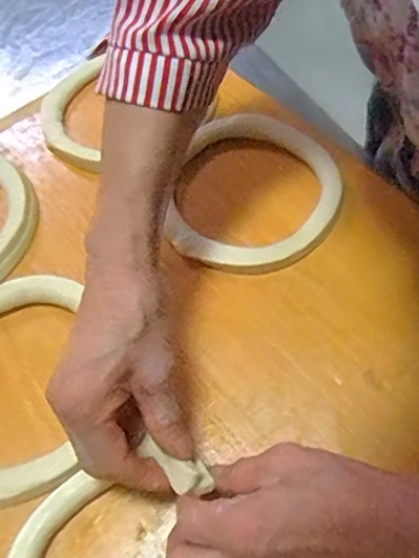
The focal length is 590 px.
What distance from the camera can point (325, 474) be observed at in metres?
0.323

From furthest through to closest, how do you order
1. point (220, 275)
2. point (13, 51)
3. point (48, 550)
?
point (13, 51)
point (220, 275)
point (48, 550)

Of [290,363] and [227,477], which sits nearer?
[227,477]

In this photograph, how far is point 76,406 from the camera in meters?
0.332

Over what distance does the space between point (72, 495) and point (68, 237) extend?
0.667ft

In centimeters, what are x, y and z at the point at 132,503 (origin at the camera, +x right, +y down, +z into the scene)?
(-4.7, 13.9, 40.2)

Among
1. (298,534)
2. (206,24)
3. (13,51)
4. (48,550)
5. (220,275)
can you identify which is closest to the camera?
(298,534)

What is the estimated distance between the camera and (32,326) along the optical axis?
468mm

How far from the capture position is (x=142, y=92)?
341 millimetres

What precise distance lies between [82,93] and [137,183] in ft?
0.929

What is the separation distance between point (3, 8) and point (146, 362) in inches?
21.33

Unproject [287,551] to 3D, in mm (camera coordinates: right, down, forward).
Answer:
(39, 130, 307)

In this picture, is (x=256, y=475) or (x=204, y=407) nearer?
(x=256, y=475)

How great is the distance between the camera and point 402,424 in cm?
39.9

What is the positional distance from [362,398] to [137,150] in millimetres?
224

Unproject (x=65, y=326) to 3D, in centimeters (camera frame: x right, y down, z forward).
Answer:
(-10.7, 3.4, 46.8)

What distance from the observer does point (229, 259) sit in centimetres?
46.5

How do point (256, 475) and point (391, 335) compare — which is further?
point (391, 335)

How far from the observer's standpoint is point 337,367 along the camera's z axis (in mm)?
425

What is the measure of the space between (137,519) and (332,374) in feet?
0.510

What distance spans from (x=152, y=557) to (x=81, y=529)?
0.048 metres

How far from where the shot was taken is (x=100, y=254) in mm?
357

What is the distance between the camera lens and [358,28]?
0.938 feet
